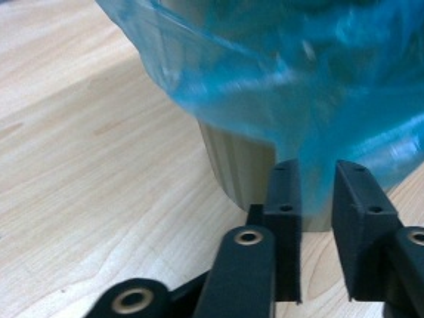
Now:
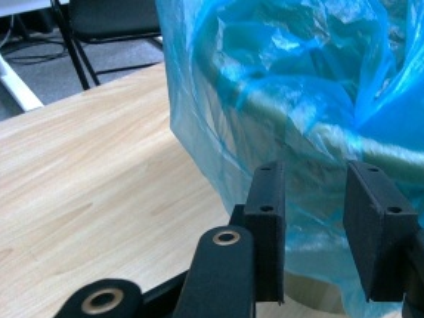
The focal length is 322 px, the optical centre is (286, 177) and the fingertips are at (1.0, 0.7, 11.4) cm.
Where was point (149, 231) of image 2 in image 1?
[92, 151]
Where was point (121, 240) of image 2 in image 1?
[59, 162]
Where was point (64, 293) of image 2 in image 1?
out of view
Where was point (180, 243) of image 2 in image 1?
[129, 163]
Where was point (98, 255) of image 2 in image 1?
[30, 178]
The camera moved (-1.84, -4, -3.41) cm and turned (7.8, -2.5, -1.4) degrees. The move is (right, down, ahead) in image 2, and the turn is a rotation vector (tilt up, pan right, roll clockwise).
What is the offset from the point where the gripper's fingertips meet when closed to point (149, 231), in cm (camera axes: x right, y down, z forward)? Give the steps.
In image 1: (92, 151)
Lens distortion: small
Corrected for the turn = (92, 151) rotated by (-7.8, 2.5, 1.4) degrees = (111, 191)
Disparity in y = 191 − 231 = -40 px
Pixels from centre = 191 − 177 = 14 px
Depth = (focal length × move down − pixels from centre × move ahead) ÷ disparity = (322 × (-4) − 14 × (-3.41)) ÷ (-40) = (-1288 − (-47.74)) ÷ (-40) = -1240.26 ÷ (-40) = 31.0 cm
Right of the camera = (x − centre x) × depth ÷ focal length = (149 − 286) × 31.0 ÷ 322 = -13.2 cm
Down from the camera = (y − centre y) × depth ÷ focal length = (231 − 177) × 31.0 ÷ 322 = 5.2 cm
From the fingertips = (right, down, depth) − fingertips = (-13.2, 5.2, 31.0) − (1.0, 0.7, 11.4) = (-14.2, 4.5, 19.6) cm
If I closed now, would that point be between the fingertips? no
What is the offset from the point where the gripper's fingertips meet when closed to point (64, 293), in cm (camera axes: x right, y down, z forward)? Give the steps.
In image 1: out of view, so can't triangulate
Depth ≈ 26.2 cm
Right of the camera ≈ -18.3 cm
Down from the camera ≈ 9.5 cm
From the fingertips = (right, down, depth) − fingertips = (-18.3, 9.5, 26.2) − (1.0, 0.7, 11.4) = (-19.3, 8.8, 14.8) cm
If I closed now, would that point be between the fingertips? no
